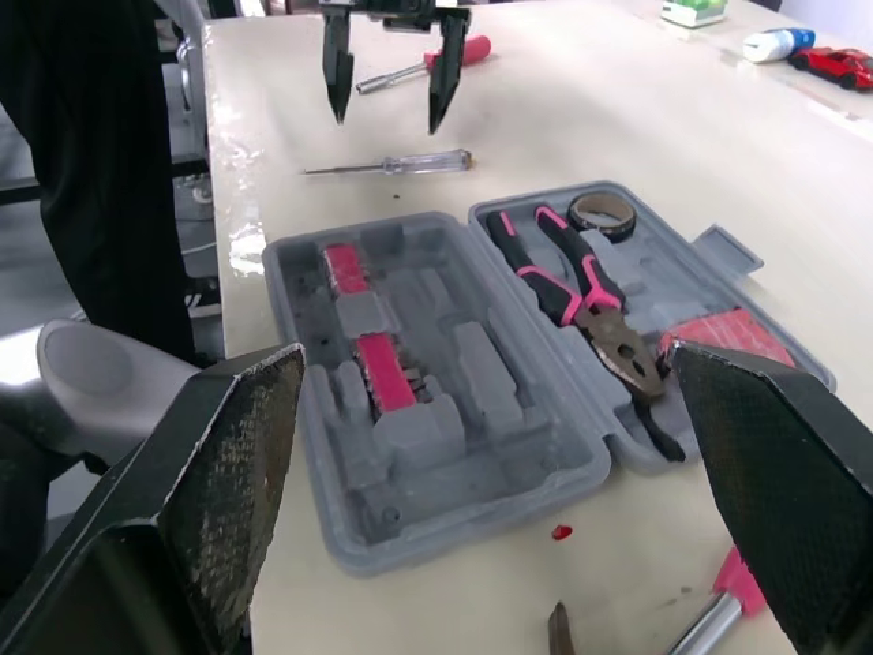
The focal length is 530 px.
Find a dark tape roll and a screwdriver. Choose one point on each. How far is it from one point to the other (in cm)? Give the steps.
Dark tape roll: at (604, 212), depth ≈ 34.8 cm
Screwdriver: at (480, 48), depth ≈ 56.0 cm
Difference in the image plane ≈ 23.1 cm
Depth difference = 56.0 - 34.8 = 21.2 cm
Distance = √(difference in the image plane² + depth difference²) = √(23.1² + 21.2²) = 31.4 cm
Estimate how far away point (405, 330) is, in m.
0.272
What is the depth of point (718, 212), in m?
0.386
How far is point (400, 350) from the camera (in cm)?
26.1
